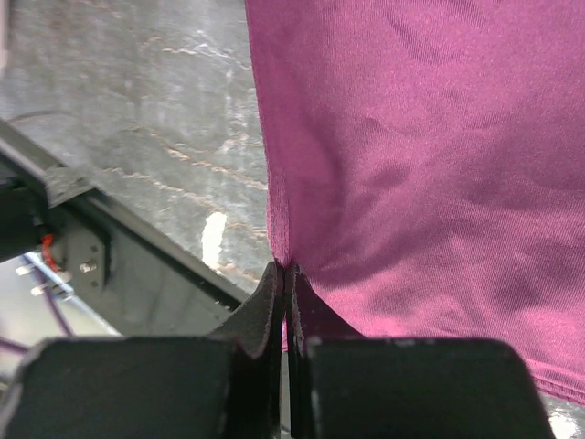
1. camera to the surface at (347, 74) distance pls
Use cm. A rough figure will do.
Around 14cm
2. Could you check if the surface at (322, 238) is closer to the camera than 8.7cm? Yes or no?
No
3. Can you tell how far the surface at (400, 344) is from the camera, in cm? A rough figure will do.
Around 3cm
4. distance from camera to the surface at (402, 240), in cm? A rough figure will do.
Around 15cm
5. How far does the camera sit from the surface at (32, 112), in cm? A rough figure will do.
Around 28cm
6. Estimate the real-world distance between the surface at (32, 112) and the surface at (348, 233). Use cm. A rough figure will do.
Around 27cm
